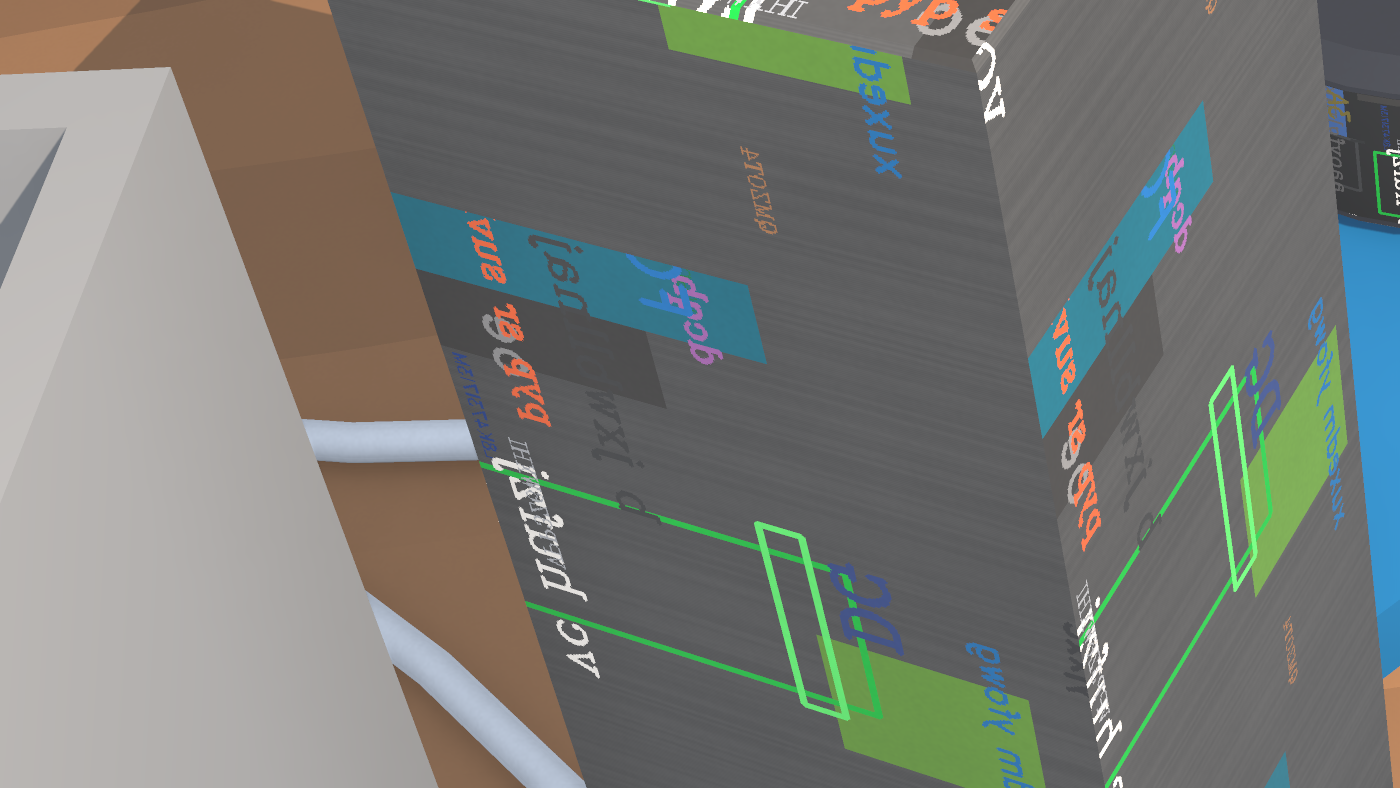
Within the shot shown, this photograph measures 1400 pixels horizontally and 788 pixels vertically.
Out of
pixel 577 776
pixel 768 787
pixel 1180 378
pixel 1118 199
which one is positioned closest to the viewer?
pixel 1118 199

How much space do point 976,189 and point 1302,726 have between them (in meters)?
0.134

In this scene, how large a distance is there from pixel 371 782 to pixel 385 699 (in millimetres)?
11

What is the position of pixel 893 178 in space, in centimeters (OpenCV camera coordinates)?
(1.8, -2.0, 35.5)

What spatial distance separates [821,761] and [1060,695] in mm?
44

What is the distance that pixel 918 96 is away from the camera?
1.132 feet

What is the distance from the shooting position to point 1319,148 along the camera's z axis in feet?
1.370

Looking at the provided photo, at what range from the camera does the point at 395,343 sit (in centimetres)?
62.3

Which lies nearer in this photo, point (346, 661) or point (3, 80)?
point (3, 80)

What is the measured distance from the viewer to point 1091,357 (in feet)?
1.236

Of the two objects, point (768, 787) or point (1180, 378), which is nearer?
point (1180, 378)

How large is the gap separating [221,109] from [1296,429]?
29.4 cm

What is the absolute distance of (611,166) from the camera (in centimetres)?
37.7

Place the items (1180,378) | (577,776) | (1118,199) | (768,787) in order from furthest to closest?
(577,776) → (768,787) → (1180,378) → (1118,199)

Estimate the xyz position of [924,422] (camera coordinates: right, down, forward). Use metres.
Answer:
(0.023, 0.003, 0.379)

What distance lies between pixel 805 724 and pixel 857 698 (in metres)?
0.012

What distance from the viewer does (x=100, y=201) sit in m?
0.390

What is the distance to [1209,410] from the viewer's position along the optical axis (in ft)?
1.339

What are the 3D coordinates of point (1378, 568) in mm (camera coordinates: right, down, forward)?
(96, 25, 530)

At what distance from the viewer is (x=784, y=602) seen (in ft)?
1.364

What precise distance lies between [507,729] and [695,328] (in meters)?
0.172

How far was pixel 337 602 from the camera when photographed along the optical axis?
0.452 metres
